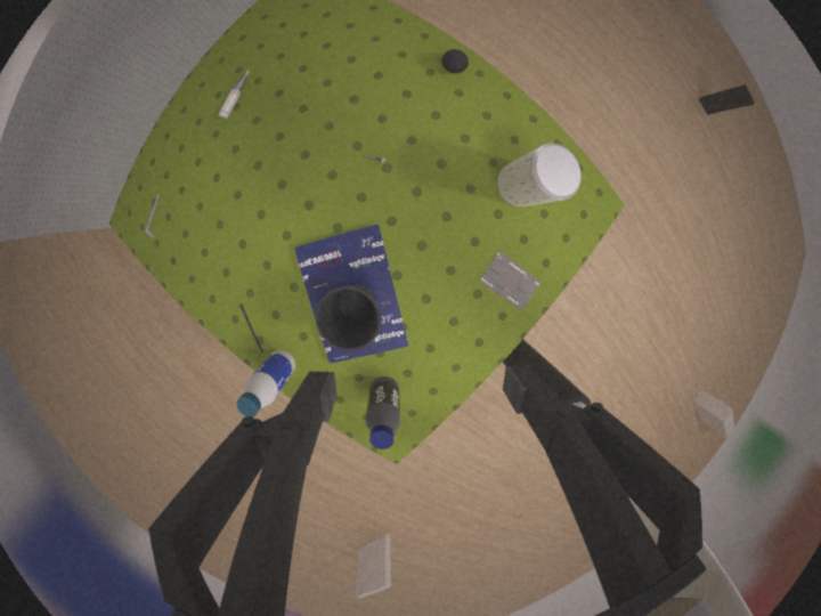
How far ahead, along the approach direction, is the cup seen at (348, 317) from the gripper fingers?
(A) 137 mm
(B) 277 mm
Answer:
B
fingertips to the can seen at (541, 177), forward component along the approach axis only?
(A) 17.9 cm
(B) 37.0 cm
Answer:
A
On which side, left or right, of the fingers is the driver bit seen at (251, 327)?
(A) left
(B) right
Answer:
A
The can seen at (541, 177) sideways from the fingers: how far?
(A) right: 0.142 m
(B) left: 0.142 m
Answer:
A
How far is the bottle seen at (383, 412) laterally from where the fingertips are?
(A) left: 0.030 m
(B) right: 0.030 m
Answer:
A
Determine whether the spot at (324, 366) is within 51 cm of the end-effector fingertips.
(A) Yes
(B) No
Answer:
A
